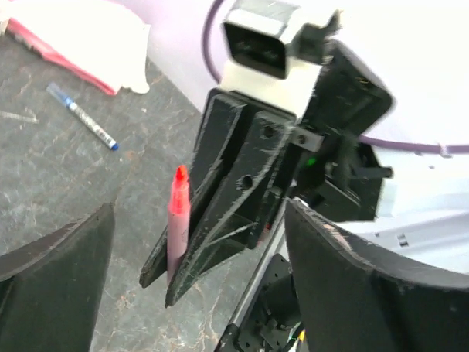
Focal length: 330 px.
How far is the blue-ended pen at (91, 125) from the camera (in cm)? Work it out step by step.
Actual span ~ 14.1 cm
Endpoints: (48, 84), (116, 149)
Span in the image = sqrt((116 - 48)**2 + (149 - 84)**2) = 94 px
Distance = focal length * actual span / span in the image = 330 * 14.1 / 94 = 49.5 cm
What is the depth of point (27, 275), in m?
0.07
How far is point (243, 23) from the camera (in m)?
0.18
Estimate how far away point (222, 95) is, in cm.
21.4
